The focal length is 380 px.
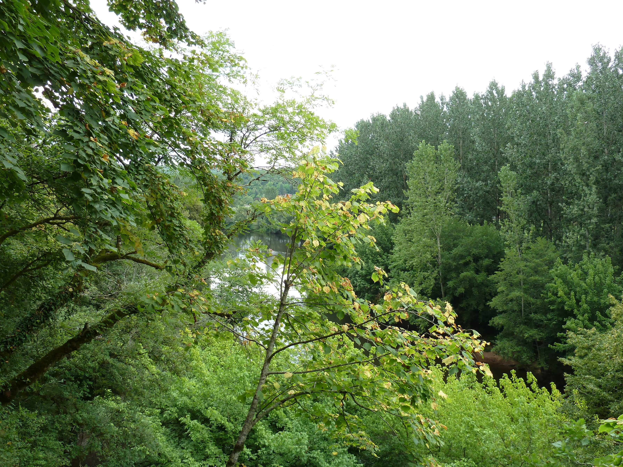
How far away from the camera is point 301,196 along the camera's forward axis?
3.61m

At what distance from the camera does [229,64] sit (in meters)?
9.42

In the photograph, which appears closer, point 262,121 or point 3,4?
point 3,4

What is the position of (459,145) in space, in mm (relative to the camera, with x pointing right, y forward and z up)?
(13584, 34800, 8055)

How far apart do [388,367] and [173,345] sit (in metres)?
7.14

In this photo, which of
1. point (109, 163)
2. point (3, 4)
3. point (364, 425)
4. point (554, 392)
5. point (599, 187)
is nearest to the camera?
point (3, 4)

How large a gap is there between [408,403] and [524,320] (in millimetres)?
18946

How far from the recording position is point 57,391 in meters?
7.50

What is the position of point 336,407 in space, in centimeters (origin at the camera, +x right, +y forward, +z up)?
(25, 375, -170)

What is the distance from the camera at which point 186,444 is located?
25.5ft

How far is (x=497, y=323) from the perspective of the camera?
19.8 m

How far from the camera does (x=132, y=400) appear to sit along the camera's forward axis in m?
8.46

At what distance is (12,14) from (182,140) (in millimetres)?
2200

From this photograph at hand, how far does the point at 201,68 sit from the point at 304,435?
22.1ft

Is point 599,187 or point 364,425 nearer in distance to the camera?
point 364,425

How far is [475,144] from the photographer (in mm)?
31729

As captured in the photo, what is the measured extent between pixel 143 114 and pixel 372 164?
123 feet

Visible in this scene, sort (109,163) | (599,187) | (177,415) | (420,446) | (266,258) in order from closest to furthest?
(109,163), (266,258), (420,446), (177,415), (599,187)

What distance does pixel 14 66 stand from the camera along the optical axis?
2279 mm

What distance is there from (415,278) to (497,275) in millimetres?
5149

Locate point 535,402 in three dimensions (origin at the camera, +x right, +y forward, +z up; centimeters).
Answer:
(566, 947, -426)

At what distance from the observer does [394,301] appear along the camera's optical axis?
3.30 metres

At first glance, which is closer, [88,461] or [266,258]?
[266,258]
